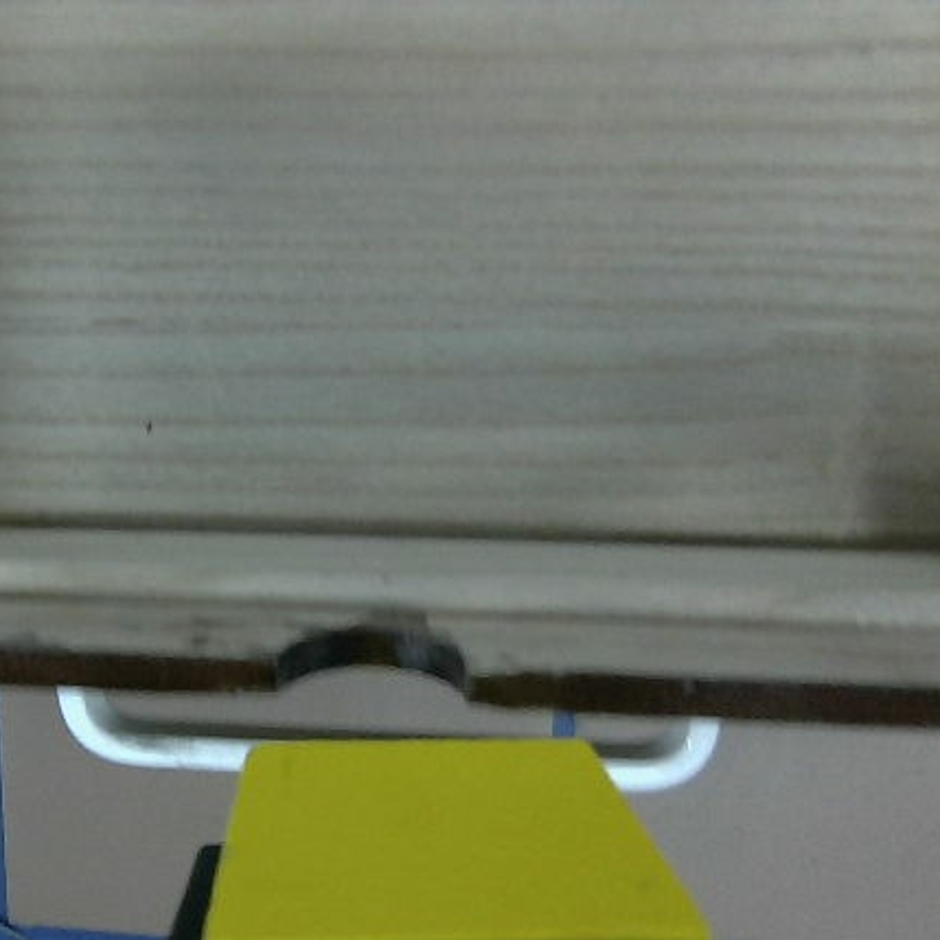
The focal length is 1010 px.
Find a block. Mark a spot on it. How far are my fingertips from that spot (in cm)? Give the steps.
Where the fingertips would meet: at (415, 893), depth ≈ 16.0 cm
Block: at (454, 903), depth ≈ 11.1 cm
Forward = object depth − fingertip depth = 11.1 − 16.0 = -4.9 cm
Right of the fingertips ≈ 0.1 cm
Down from the fingertips ≈ -1.7 cm
Straight-line distance = √(forward² + right² + down²) = √((-4.9)² + 0.1² + (-1.7)²) = 5.2 cm
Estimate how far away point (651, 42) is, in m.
0.255
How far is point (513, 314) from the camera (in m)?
0.268
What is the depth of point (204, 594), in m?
0.265
